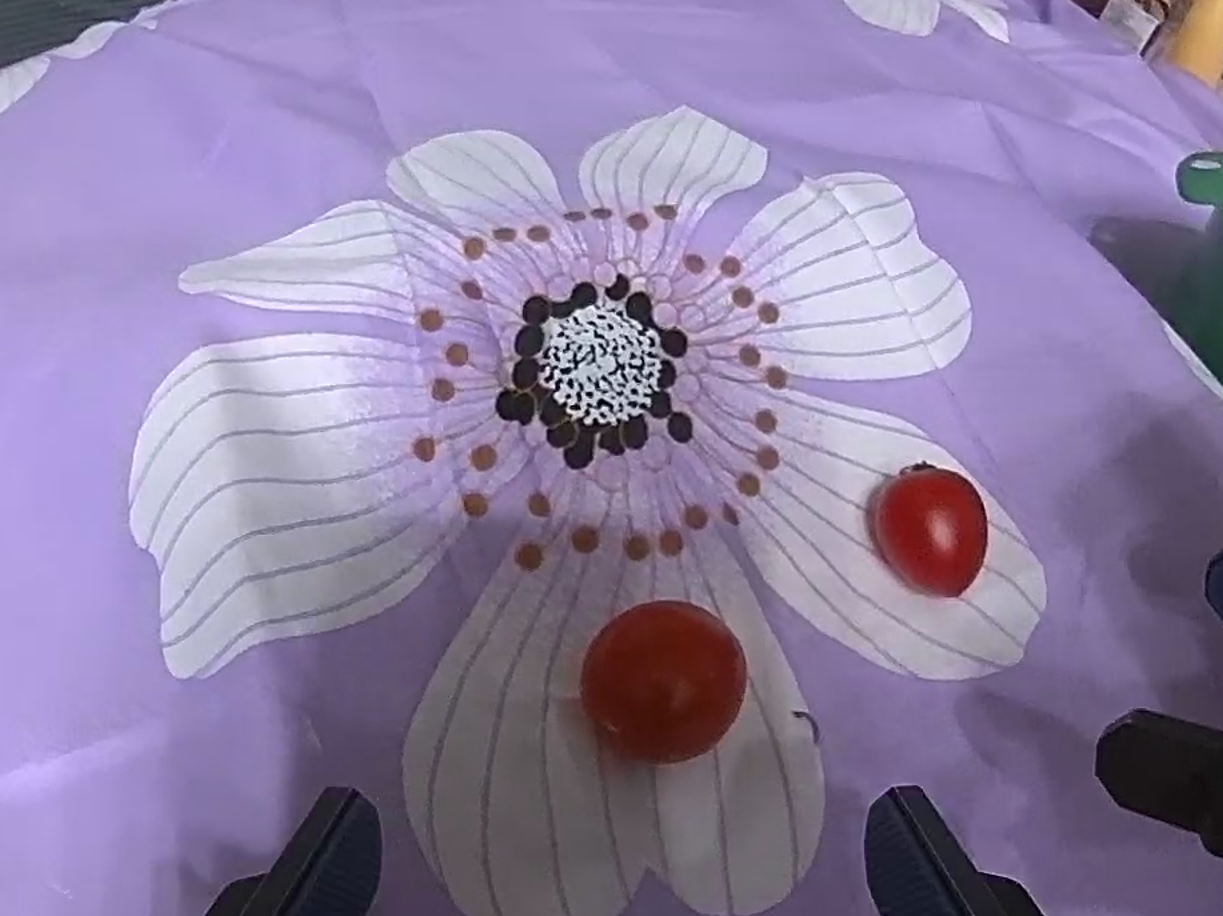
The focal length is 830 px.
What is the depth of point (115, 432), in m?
0.165
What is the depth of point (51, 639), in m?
0.150
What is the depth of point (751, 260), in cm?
21.1
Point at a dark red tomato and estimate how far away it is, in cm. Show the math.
Location: (660, 668)
Opposite edges: (580, 681), (747, 681)
Span in the image = 747 − 580 = 167 px
Physical span ≈ 3.2 cm
Distance = focal length × physical span ÷ span in the image = 830 × 3.2 ÷ 167 = 15.9 cm
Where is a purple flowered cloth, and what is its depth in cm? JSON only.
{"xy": [171, 428], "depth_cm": 15.6}
